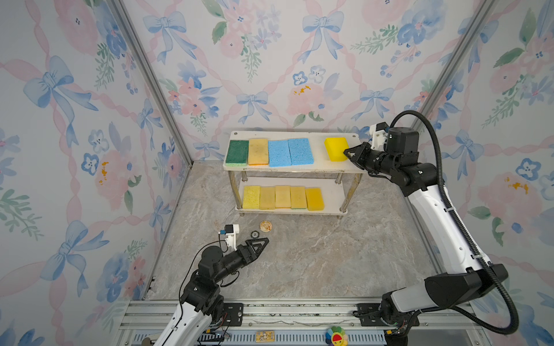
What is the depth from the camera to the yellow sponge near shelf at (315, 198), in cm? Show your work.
Edge pixels: (315, 186), (315, 211)
True span ≈ 11.6 cm
Apparent span = 211 - 186 = 25 px
Focal length ≈ 220 px
Distance from the camera = focal length · true span / apparent span = 220 · 11.6 / 25 = 102.1 cm
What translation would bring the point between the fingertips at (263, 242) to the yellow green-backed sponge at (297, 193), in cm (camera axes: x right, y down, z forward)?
13.8, -16.1, 23.5
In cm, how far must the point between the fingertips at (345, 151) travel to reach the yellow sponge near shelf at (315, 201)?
31.3
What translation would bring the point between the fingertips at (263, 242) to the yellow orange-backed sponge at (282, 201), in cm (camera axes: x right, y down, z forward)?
6.9, -12.8, 20.9
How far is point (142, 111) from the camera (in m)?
0.858
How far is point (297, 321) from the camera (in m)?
0.746
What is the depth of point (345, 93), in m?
0.963
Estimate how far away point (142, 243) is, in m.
0.845
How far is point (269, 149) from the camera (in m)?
0.767
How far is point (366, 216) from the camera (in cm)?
101.6
